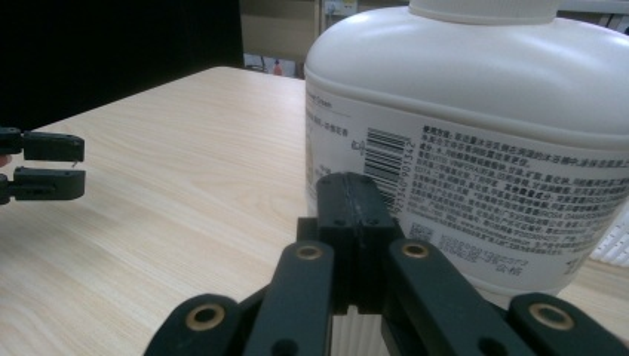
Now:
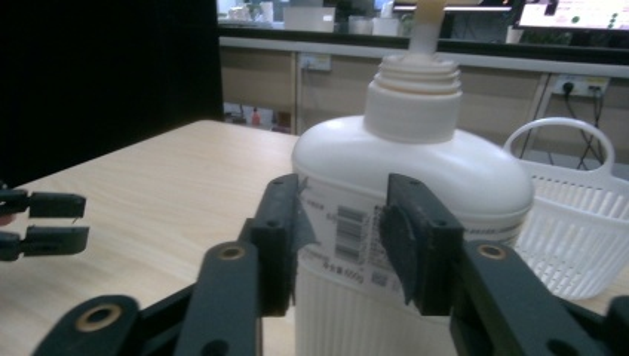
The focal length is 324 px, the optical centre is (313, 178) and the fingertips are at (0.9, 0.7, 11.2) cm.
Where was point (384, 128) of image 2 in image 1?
[447, 4]
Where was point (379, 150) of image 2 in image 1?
[436, 41]
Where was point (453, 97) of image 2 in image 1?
out of view
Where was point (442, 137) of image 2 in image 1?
[540, 14]
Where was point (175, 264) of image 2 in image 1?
[184, 213]
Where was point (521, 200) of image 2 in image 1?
out of view
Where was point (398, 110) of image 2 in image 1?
out of view
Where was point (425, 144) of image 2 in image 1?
[512, 26]
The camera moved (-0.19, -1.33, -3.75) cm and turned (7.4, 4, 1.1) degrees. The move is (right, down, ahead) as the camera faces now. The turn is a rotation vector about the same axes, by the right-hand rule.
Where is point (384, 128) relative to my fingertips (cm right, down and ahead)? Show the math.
Same point in image 1: (447, 4)
Lens distortion: small
With the camera's turn undone = (447, 4) rotated by (-7.4, -4, -1.1) degrees = (412, 56)
Parallax in y = 56 - 128 = -72 px
Pixels from centre = 56 - 178 = -122 px
Depth = (focal length * move down - pixels from centre * move ahead) / parallax = (324 * (-1.33) - (-122) * (-3.75)) / (-72) = (-430.92 - 457.5) / (-72) = -888.42 / (-72) = 12.3 cm
Right of the camera = (x - centre x) * depth / focal length = (384 - 313) * 12.3 / 324 = 2.7 cm
Down from the camera = (y - centre y) * depth / focal length = (128 - 178) * 12.3 / 324 = -1.9 cm
Offset = (right, down, depth) - fingertips = (2.7, -1.9, 12.3) - (0.9, 0.7, 11.2) = (1.8, -2.6, 1.1) cm
Is that point where the fingertips would close? no
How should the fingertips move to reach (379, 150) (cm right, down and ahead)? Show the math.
Same point in image 1: (436, 41)
Lens distortion: small
With the camera's turn undone = (436, 41) rotated by (-7.4, -4, -1.1) degrees = (404, 89)
Parallax in y = 89 - 150 = -61 px
Pixels from centre = 89 - 178 = -89 px
Depth = (focal length * move down - pixels from centre * move ahead) / parallax = (324 * (-1.33) - (-89) * (-3.75)) / (-61) = (-430.92 - 333.75) / (-61) = -764.67 / (-61) = 12.5 cm
Right of the camera = (x - centre x) * depth / focal length = (379 - 313) * 12.5 / 324 = 2.5 cm
Down from the camera = (y - centre y) * depth / focal length = (150 - 178) * 12.5 / 324 = -1.1 cm
Offset = (right, down, depth) - fingertips = (2.5, -1.1, 12.5) - (0.9, 0.7, 11.2) = (1.6, -1.8, 1.3) cm
Is that point where the fingertips would close? no
